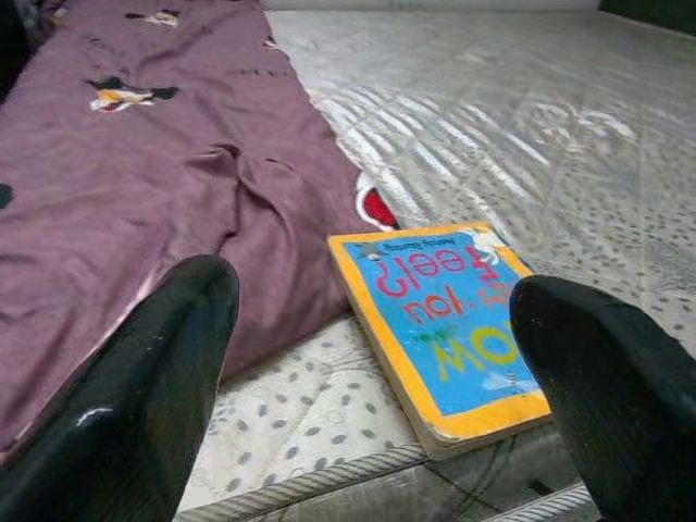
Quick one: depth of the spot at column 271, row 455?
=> 0.237 m
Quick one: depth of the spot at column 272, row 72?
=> 0.741 m
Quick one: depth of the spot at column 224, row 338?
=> 0.096 m
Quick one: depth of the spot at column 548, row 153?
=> 0.588 m
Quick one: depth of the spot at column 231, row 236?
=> 0.296 m
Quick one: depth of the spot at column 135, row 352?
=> 0.063 m
